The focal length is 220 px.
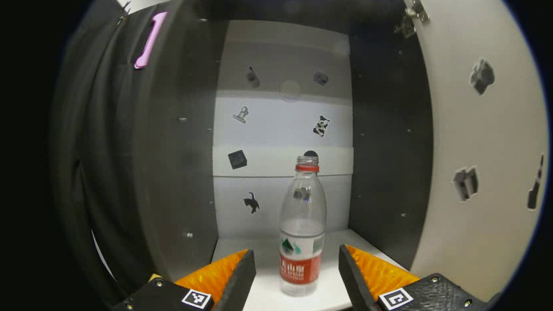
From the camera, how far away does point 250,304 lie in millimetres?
229

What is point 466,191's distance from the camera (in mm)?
183

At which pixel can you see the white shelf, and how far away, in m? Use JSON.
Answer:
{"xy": [271, 303], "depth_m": 0.234}

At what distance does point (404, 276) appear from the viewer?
87 mm

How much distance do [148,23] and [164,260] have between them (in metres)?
0.925

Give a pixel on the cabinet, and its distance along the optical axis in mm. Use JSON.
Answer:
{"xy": [176, 158], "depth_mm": 240}

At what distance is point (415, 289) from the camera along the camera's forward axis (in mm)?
64

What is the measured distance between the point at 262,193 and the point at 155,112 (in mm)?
356

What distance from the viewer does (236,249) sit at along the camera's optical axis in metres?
0.420

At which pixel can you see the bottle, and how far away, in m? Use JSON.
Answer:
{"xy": [302, 226], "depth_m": 0.236}

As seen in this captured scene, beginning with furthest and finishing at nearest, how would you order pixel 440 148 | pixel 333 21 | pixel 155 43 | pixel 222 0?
pixel 333 21
pixel 222 0
pixel 440 148
pixel 155 43

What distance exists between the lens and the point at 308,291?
25.3 centimetres

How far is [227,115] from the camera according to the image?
47.2cm

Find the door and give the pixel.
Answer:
(486, 131)

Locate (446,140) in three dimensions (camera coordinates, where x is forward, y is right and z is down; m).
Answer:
(0.223, 0.236, -0.021)

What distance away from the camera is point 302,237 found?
0.235 meters

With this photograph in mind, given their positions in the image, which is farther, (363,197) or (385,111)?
(363,197)

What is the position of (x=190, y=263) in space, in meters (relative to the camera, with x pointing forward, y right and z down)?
(0.243, -0.126, 0.173)

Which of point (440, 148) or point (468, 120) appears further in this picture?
point (440, 148)

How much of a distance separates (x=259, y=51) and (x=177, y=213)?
45.9cm

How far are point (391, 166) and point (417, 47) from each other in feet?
0.849
